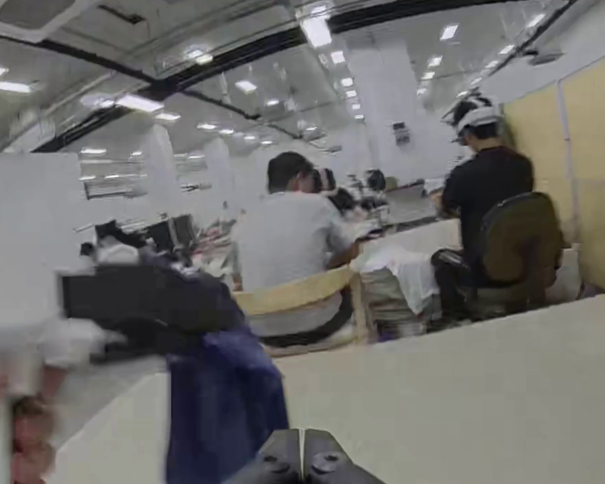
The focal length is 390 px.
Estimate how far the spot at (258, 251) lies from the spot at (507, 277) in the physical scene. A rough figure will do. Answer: Close to 107 centimeters.
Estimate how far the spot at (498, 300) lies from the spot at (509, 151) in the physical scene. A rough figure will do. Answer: Close to 70 centimeters.
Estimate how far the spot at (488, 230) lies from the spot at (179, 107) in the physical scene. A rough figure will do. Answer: Close to 778 centimeters.
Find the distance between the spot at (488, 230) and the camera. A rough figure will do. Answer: Close to 147 centimeters.
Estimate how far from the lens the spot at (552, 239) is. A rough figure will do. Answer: Its depth is about 146 centimeters.
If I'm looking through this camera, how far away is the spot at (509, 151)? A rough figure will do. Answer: Roughly 161 centimeters from the viewpoint.
